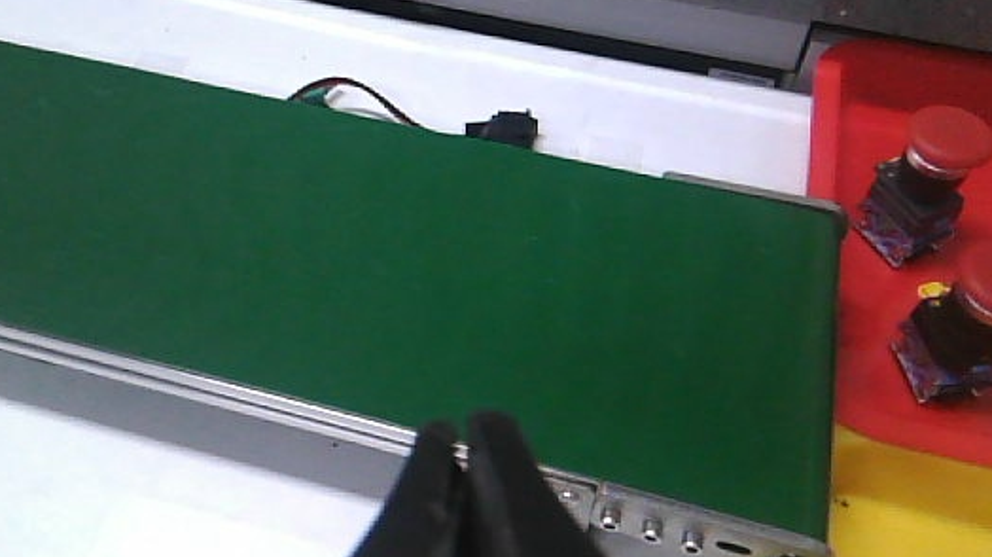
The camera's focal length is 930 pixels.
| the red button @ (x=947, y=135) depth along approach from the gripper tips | 12.1 inches. |
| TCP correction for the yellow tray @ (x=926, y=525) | 7.3 inches to the right, 6.7 inches down. |
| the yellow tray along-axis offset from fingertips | 8.6 inches. |
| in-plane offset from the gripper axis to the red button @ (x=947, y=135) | 8.3 inches to the right, 1.3 inches down. |
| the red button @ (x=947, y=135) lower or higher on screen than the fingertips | Higher. |
